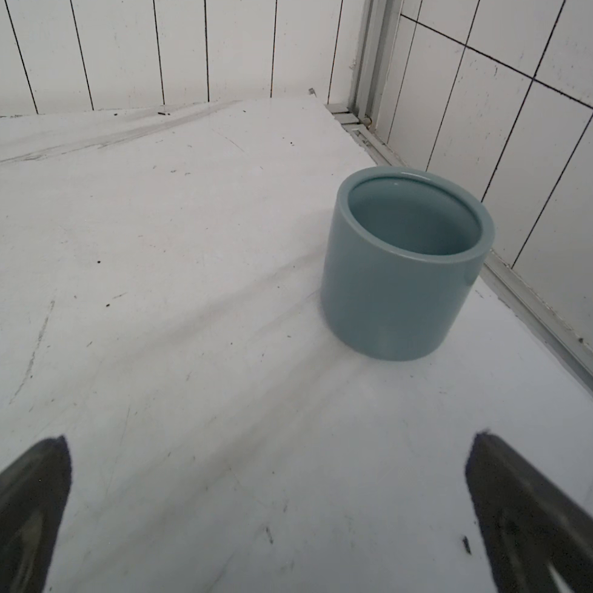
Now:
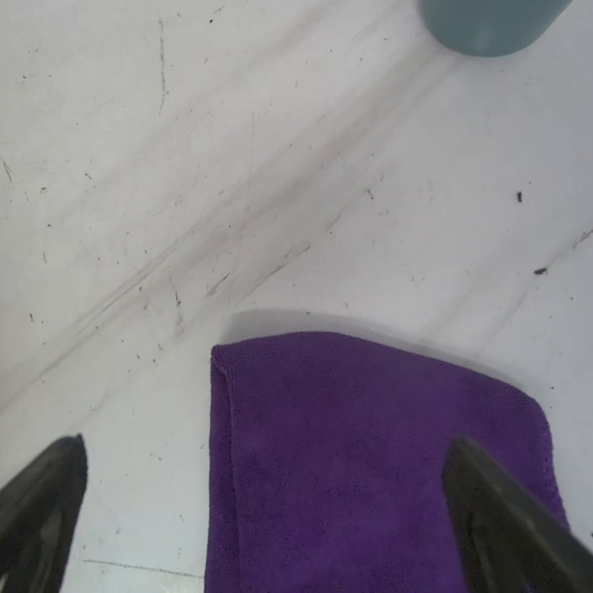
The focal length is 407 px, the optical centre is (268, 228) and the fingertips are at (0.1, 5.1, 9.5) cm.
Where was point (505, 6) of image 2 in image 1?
[396, 308]
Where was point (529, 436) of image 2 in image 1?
out of view
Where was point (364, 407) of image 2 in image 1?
out of view
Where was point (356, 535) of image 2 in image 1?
out of view
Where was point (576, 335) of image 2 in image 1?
out of view
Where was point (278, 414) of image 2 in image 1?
out of view
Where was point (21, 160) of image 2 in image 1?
out of view
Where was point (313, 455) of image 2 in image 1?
out of view
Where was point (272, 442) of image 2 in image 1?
out of view
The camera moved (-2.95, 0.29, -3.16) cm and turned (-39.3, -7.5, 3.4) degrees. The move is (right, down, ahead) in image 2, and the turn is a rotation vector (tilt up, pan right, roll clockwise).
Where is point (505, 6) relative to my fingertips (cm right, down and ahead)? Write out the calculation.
Same point in image 1: (396, 308)
Lens distortion: small
Without the rotation = (396, 308) rotated by (39.3, 7.5, -3.4) degrees = (476, -6)
Parallax in x = 476 − 505 = -29 px
Pixels from centre = 476 − 268 = 208 px
Depth = (focal length × move right − pixels from centre × move ahead) / parallax = (407 × (-2.95) − 208 × (-3.16)) / (-29) = (-1200.65 − (-657.28)) / (-29) = -543.37 / (-29) = 18.7 cm
Right of the camera ≈ 10.9 cm
Down from the camera ≈ -9.5 cm
Offset = (right, down, depth) − fingertips = (10.9, -9.5, 18.7) − (0.1, 5.1, 9.5) = (10.8, -14.6, 9.2) cm
Would closing now pinch that exact spot? no
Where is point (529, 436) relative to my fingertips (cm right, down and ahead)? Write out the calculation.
Same point in image 1: out of view, so can't triangulate
Estimated depth ≈ 18.8 cm
Right of the camera ≈ 12.1 cm
Down from the camera ≈ 9.0 cm
Offset = (right, down, depth) − fingertips = (12.1, 9.0, 18.8) − (0.1, 5.1, 9.5) = (12.0, 3.9, 9.3) cm
Would closing now pinch that exact spot? no
